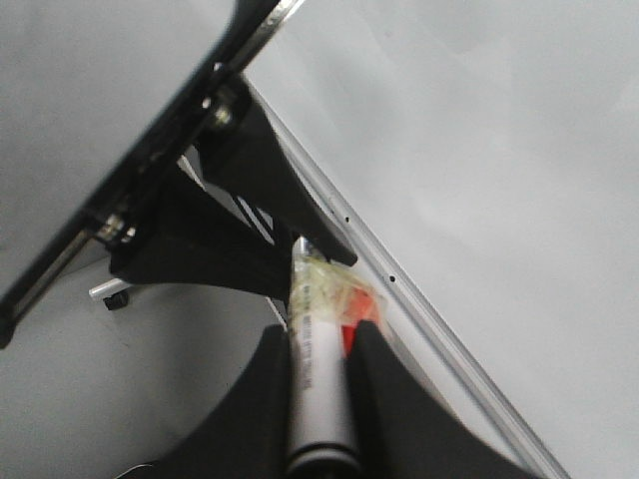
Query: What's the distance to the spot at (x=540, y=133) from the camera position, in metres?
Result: The spot at (x=540, y=133) sits about 0.208 metres away.
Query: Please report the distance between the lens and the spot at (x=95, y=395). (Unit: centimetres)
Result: Maybe 107.0 centimetres.
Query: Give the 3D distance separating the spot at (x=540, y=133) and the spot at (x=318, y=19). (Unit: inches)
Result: The distance is about 6.4 inches.
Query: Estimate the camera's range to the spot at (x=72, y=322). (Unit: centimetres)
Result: The camera is 116.9 centimetres from the spot at (x=72, y=322).
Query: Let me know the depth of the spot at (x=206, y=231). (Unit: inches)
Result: About 6.0 inches from the camera.
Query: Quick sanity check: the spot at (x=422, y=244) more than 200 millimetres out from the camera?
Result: Yes
